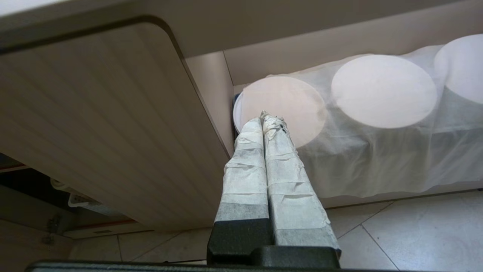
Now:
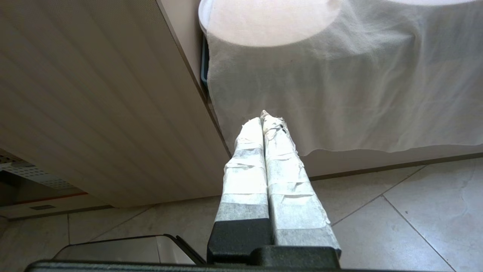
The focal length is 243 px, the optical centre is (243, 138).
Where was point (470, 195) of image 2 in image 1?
[425, 225]
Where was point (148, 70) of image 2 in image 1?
[209, 167]
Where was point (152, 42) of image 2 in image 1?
[215, 157]
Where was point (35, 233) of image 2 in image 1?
[92, 250]
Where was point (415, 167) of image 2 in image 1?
[386, 203]
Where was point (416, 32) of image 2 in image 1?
[370, 140]
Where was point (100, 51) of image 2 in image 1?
[184, 161]
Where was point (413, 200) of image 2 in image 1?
[383, 228]
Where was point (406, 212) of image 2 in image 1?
[378, 238]
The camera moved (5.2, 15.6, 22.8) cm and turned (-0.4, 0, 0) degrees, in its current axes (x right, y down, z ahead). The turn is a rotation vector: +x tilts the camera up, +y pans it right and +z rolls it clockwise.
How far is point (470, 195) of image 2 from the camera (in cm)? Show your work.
In image 1: (425, 225)
Lens distortion: small
With the camera's turn undone = (425, 225) rotated by (0.4, 0, 0) degrees = (425, 223)
Parallax in x = 425 - 470 = -45 px
Pixels from centre = 425 - 243 = 182 px
Depth = (focal length * move right - pixels from centre * move ahead) / parallax = (243 * 5.2 - 182 * 22.8) / (-45) = (1263.6 - 4149.6) / (-45) = -2886 / (-45) = 64.1 cm
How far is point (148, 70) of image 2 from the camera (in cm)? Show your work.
In image 1: (209, 167)
Lens distortion: small
With the camera's turn undone = (209, 167) rotated by (0.4, 0, 0) degrees = (209, 165)
Parallax in y = 165 - 70 = 95 px
Pixels from centre = 165 - 138 = 27 px
Depth = (focal length * move down - pixels from centre * move ahead) / parallax = (243 * 15.6 - 27 * 22.8) / 95 = (3790.8 - 615.6) / 95 = 3175.2 / 95 = 33.4 cm
